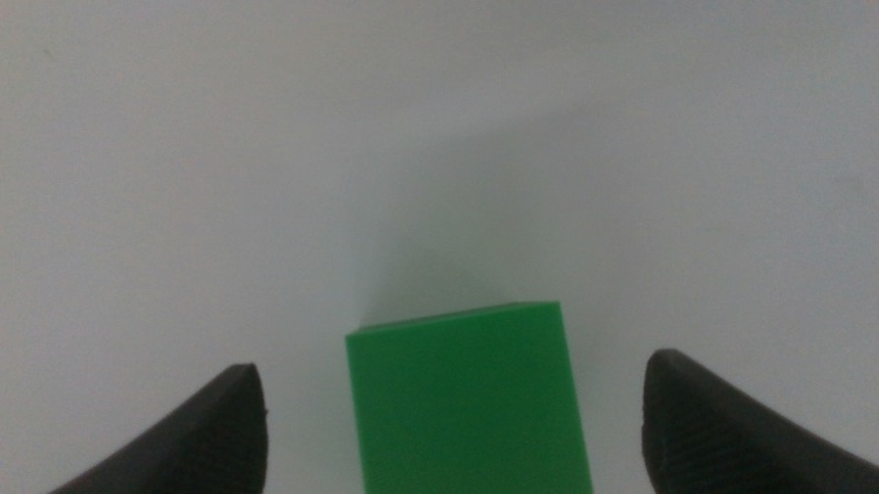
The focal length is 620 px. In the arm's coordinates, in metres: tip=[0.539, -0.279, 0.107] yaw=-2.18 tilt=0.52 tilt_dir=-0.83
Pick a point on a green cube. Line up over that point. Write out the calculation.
Green cube: at (471, 400)
Going straight down, the gripper lands at: (448, 399)
Gap right in the image ≈ 0.005 m
Gap up in the image ≈ 0.000 m
Image right, in the arm's axes = (cos(yaw), sin(yaw)) = (cos(-2.18), sin(-2.18)) = (-0.572, -0.820)
Image up, in the arm's axes = (-sin(yaw), cos(yaw)) = (0.820, -0.572)
Move = gap right × image right + gap up × image up = 0.005 × (-0.572, -0.820) + 0.000 × (0.820, -0.572) = (-0.003, -0.004) m
New position = tip + move = (0.539, -0.279) + (-0.003, -0.004) = (0.536, -0.283) m
Distance to move = √((-0.003)² + (-0.004)²) = 0.005 m
Lined up already (within 0.02 m)? 0.005 < 0.02, so yes
